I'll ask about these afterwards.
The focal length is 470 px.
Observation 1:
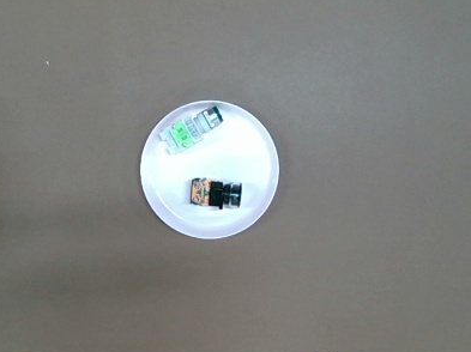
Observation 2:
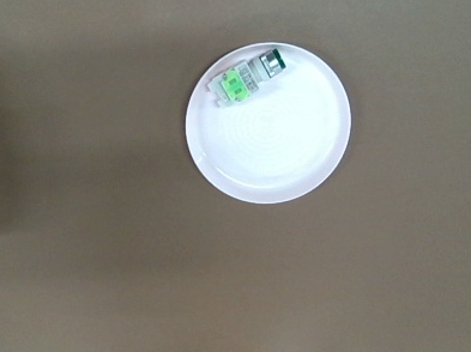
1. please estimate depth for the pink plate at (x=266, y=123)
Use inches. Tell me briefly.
Relative to the camera, the pink plate at (x=266, y=123) sits at a depth of 21.2 in.
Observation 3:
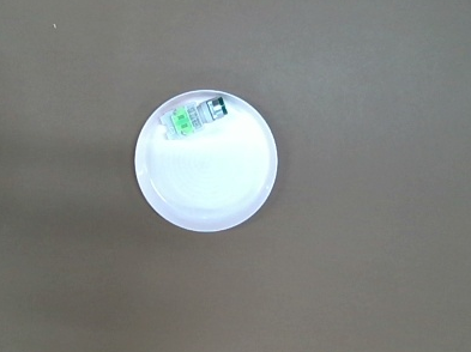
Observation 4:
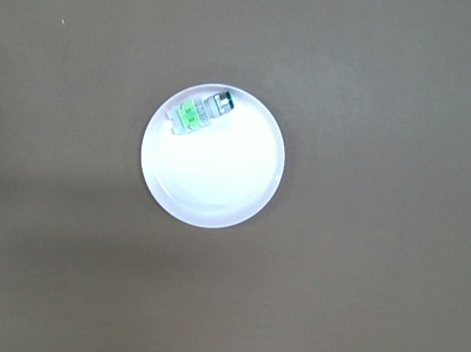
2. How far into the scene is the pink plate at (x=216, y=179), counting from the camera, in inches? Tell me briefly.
From the lens, the pink plate at (x=216, y=179) is about 24.3 in away.
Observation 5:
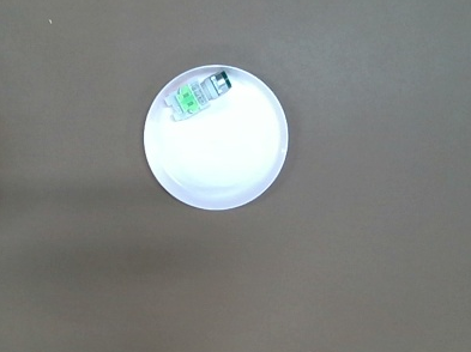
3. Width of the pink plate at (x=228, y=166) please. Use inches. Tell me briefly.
Width-wise, the pink plate at (x=228, y=166) comes in at 7.3 in.
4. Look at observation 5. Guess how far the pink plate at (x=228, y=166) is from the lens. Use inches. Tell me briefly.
The distance between the lens and the pink plate at (x=228, y=166) is 24.2 in.
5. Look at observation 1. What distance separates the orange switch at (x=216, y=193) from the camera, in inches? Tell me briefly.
Looking through the camera, the orange switch at (x=216, y=193) is about 24.5 in away.
